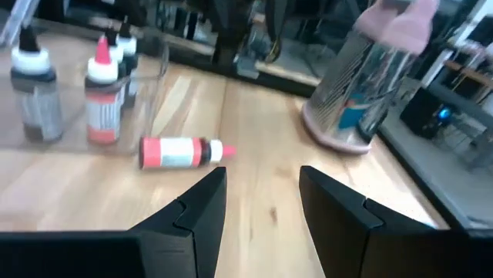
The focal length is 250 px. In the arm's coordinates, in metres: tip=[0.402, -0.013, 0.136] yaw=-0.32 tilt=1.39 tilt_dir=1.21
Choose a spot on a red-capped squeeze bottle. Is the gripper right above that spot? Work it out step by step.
Red-capped squeeze bottle: at (103, 87)
Where the gripper would land: below the picture
Offset right in the picture ~ -0.138 m
Offset up in the picture ~ 0.141 m
Picture right, in the arm's axes = (cos(yaw), sin(yaw)) = (cos(-0.32), sin(-0.32)) = (0.949, -0.315)
Picture up, in the arm's axes = (-sin(yaw), cos(yaw)) = (0.315, 0.949)
Move = offset right * picture right + offset up * picture up = -0.138 * (0.949, -0.315) + 0.141 * (0.315, 0.949) = (-0.087, 0.177) m
Goal = tip + move = (0.402, -0.013) + (-0.087, 0.177) = (0.315, 0.164) m
Distance to move = sqrt((-0.087)**2 + 0.177**2) = 0.197 m
Lined up (within 0.02 m)? 0.197 >= 0.02, so no
